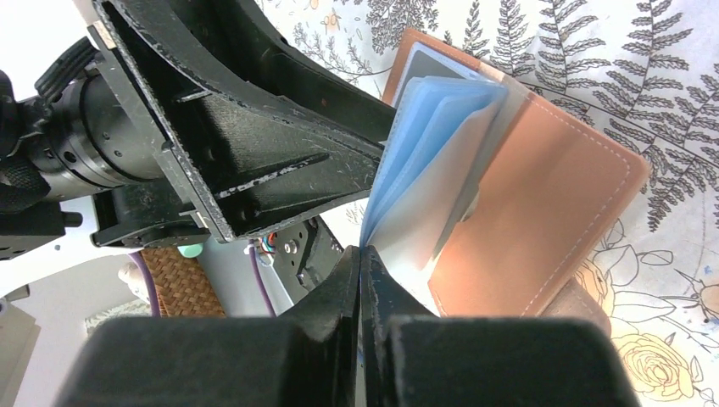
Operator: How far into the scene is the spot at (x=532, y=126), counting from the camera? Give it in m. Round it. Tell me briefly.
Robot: The camera sees the spot at (x=532, y=126) at a depth of 0.14 metres.
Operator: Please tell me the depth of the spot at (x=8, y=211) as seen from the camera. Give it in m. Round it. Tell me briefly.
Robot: Looking through the camera, the spot at (x=8, y=211) is about 0.19 metres away.
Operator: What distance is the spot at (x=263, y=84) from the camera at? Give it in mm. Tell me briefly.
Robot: The spot at (x=263, y=84) lies at roughly 194 millimetres from the camera.
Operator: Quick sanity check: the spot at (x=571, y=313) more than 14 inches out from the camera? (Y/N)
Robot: N
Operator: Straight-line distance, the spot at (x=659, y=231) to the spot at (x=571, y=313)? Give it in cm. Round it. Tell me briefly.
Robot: Between the spot at (x=659, y=231) and the spot at (x=571, y=313), the distance is 5 centimetres.
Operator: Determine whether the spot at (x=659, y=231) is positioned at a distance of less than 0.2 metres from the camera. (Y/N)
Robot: Y
